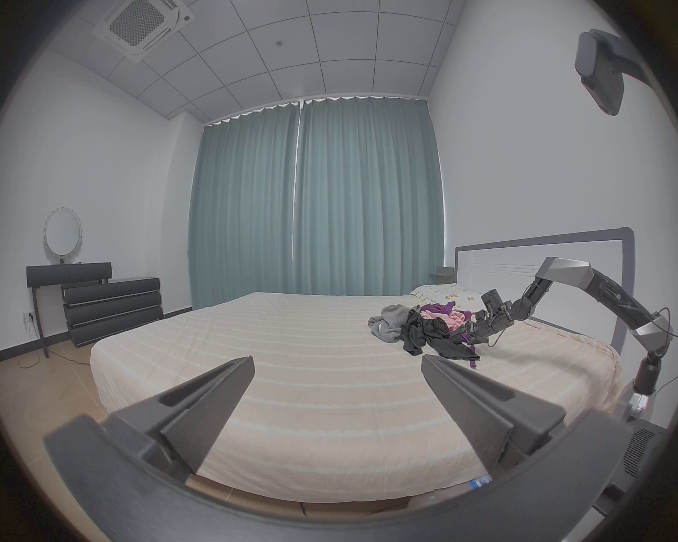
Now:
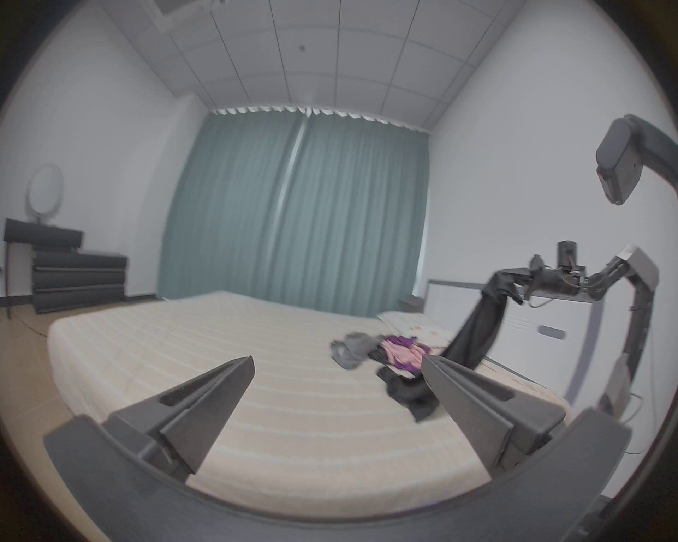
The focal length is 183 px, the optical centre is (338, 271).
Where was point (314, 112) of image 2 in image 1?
[306, 103]
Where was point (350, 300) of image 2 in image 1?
[381, 281]
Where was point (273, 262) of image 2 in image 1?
[298, 256]
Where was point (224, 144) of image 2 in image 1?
[228, 155]
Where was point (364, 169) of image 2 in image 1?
[370, 148]
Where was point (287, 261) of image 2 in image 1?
[311, 253]
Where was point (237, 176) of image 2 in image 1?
[247, 182]
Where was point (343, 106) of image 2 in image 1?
[334, 91]
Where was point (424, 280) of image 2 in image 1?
[451, 249]
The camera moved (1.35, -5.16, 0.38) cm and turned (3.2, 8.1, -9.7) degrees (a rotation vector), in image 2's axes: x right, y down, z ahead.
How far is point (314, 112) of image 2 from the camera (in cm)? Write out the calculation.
Match in image 1: (306, 103)
Lens distortion: too large to triangulate
Depth ≈ 198.4 cm
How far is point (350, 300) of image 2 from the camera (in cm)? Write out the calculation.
Match in image 1: (381, 281)
Lens distortion: small
Without the rotation = (381, 281) rotated by (-3.2, -8.1, 9.7) degrees = (352, 296)
Parallax in y = 296 − 300 = -4 px, too small to triangulate
Depth ≈ 197.5 cm
